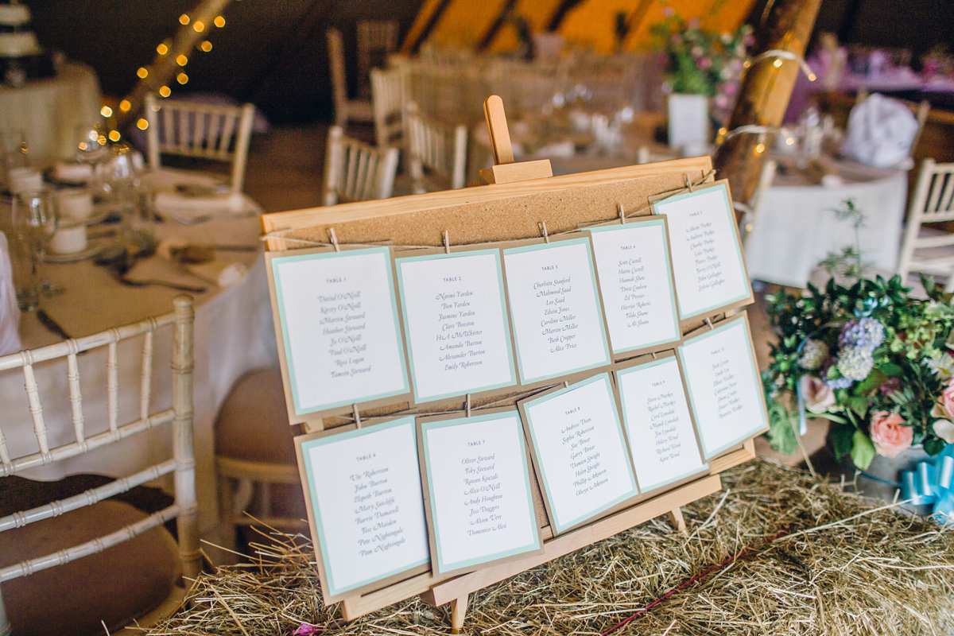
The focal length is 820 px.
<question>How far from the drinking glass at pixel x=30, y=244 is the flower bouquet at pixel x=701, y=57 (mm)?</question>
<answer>Around 2137 millimetres.</answer>
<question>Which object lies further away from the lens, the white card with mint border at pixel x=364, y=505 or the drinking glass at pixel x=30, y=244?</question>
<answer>The drinking glass.</answer>
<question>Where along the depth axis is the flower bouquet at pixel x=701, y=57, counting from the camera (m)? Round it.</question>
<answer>Around 2.76 metres.</answer>
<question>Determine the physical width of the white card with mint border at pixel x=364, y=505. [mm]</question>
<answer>Around 132 millimetres.</answer>
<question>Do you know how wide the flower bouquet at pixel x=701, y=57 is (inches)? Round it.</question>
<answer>Around 13 inches.</answer>
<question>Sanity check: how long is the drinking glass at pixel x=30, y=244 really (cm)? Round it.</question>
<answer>Around 21 centimetres.</answer>
